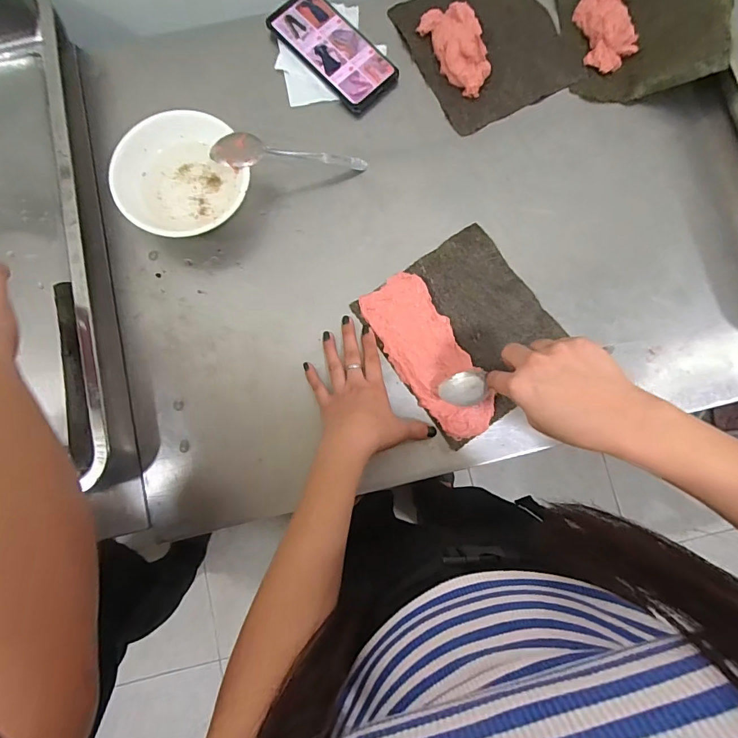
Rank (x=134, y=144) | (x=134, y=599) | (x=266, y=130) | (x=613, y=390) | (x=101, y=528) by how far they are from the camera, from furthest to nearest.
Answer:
(x=134, y=599) → (x=266, y=130) → (x=134, y=144) → (x=101, y=528) → (x=613, y=390)

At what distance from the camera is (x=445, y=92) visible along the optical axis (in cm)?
52.6

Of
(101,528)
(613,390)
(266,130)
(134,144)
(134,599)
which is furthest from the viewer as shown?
(134,599)

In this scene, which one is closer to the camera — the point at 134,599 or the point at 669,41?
the point at 669,41

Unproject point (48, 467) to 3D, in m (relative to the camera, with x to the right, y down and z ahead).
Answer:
(-0.225, 0.069, 0.300)

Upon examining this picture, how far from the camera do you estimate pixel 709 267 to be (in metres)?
0.500

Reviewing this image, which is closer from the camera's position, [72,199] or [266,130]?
[72,199]

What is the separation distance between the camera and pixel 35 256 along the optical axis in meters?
0.484

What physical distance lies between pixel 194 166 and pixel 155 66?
0.564 ft

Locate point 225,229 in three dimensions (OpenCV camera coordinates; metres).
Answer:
(-0.167, -0.162, 0.496)

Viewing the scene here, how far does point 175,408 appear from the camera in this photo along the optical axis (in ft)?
1.512

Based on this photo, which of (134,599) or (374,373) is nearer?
(374,373)

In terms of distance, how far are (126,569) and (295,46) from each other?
76.3cm

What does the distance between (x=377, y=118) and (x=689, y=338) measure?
44.7 centimetres

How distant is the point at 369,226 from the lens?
1.665ft

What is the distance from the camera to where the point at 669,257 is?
1.635 feet

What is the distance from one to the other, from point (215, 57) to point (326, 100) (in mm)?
165

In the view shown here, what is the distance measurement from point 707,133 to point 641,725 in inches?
26.02

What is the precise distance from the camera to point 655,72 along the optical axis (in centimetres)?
50.8

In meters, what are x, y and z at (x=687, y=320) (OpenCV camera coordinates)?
(0.361, -0.055, 0.483)

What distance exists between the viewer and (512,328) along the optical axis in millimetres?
480

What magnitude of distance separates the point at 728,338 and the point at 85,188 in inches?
29.51

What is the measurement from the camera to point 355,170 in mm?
514
